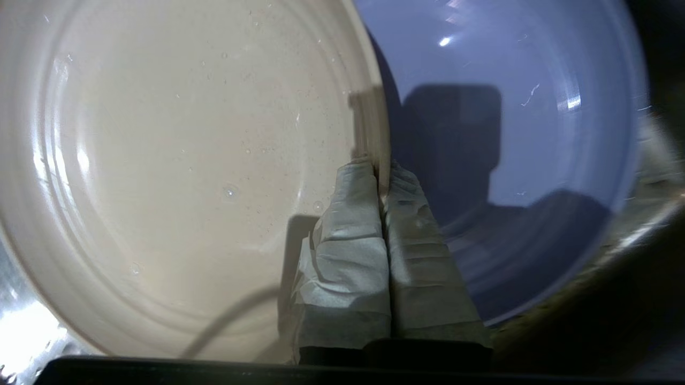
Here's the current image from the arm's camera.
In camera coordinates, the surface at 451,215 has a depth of 184 mm.
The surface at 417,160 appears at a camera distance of 182 mm.
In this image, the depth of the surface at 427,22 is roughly 171 mm.
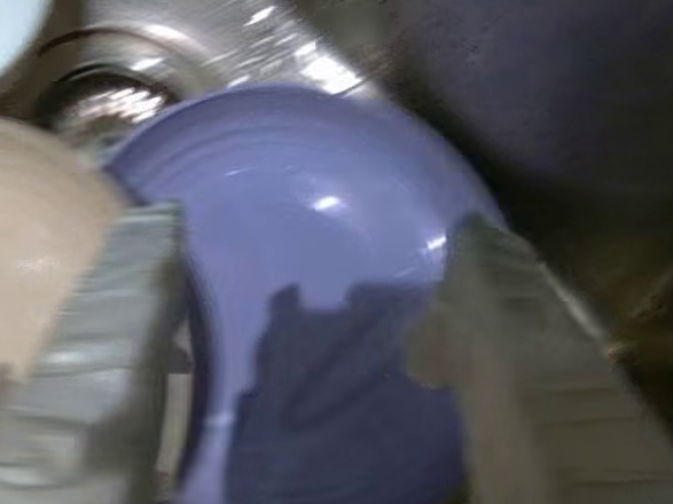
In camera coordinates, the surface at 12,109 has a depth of 326 mm.
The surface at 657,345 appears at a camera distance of 333 mm.
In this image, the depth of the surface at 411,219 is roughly 342 mm.
